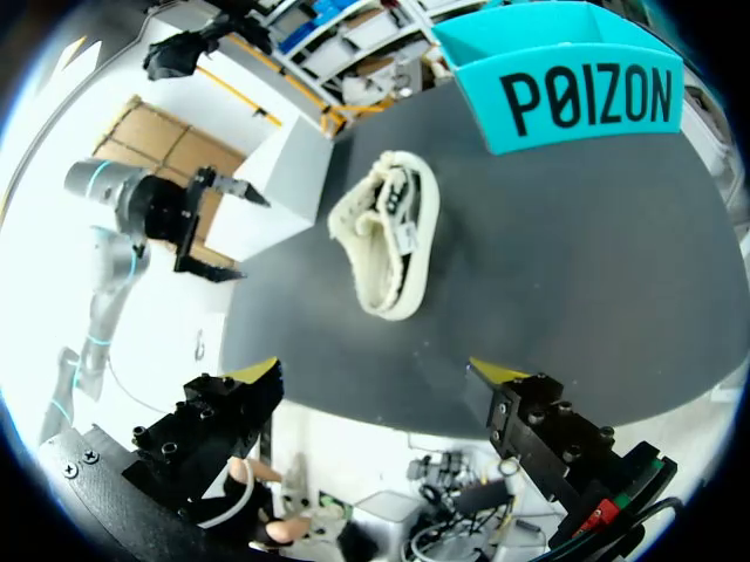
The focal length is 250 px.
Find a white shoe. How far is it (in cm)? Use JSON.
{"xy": [383, 221], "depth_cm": 27.0}
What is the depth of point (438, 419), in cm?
24.4
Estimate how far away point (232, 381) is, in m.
0.075
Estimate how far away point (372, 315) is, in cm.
35.1
